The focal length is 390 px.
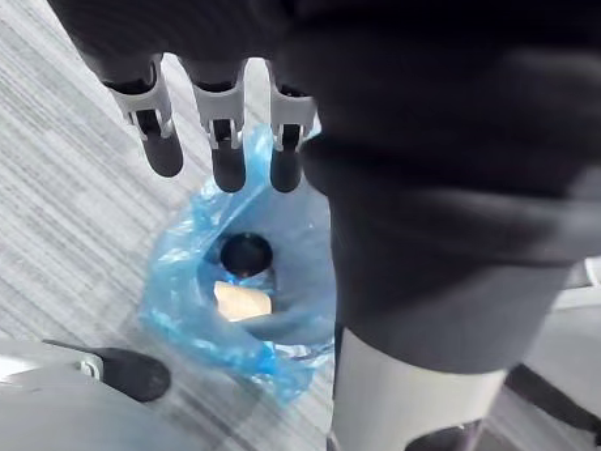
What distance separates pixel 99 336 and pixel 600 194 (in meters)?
0.584

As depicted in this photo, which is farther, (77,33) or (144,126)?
(144,126)

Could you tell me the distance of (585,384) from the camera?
0.623 meters

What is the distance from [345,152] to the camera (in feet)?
0.207

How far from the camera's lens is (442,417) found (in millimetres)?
77

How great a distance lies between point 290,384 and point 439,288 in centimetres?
32.8

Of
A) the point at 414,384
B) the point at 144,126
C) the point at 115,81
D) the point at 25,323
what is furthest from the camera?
the point at 25,323

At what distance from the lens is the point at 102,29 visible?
81 millimetres

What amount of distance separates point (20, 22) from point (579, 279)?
0.851 metres

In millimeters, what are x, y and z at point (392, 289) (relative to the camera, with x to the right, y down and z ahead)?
(16, 11, 67)

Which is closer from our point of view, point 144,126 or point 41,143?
point 144,126

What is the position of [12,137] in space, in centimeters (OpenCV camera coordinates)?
(-39.0, -11.8, 53.9)

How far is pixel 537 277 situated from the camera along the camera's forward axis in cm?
6.2

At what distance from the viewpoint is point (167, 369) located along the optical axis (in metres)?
0.546

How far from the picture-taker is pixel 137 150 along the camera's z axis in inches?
23.58

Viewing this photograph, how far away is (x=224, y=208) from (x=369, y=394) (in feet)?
0.932

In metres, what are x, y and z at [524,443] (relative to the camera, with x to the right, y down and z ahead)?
(0.445, 0.434, 0.761)

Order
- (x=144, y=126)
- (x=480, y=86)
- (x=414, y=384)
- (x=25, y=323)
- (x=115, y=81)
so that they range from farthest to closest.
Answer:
(x=25, y=323), (x=144, y=126), (x=115, y=81), (x=414, y=384), (x=480, y=86)

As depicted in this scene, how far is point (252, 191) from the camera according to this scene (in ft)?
1.193

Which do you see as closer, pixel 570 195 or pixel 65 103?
pixel 570 195

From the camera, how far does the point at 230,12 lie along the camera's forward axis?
6.9 cm

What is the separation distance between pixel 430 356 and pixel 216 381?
1.842 ft

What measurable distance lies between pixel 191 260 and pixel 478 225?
0.293 meters
